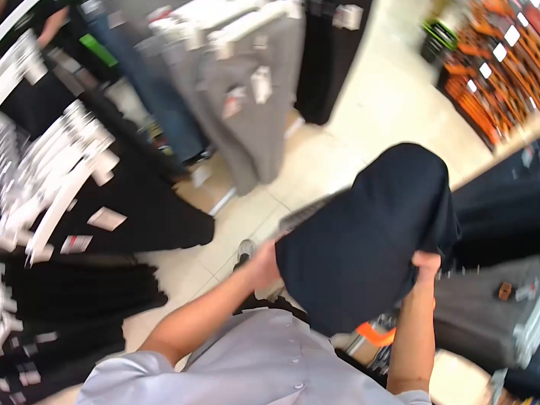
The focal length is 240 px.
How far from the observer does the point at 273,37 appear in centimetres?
44.9

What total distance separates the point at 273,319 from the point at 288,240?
0.213 metres

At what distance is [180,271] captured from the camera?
129.7cm

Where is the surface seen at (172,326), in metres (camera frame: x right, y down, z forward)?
(-0.157, 0.210, 0.329)

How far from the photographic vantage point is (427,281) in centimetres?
28.8

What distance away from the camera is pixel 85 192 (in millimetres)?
1049

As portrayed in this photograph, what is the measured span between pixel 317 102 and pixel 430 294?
48.47 inches

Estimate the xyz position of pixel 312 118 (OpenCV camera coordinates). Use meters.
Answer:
(0.282, -0.543, 1.443)

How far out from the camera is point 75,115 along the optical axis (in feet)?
1.020

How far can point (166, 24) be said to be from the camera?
1.149 ft

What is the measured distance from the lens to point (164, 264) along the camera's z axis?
132.3 cm

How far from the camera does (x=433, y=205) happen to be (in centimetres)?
22.5

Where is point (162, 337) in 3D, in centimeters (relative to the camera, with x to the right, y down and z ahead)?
(-17.5, 23.2, 31.7)

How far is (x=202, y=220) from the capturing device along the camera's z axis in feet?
4.254
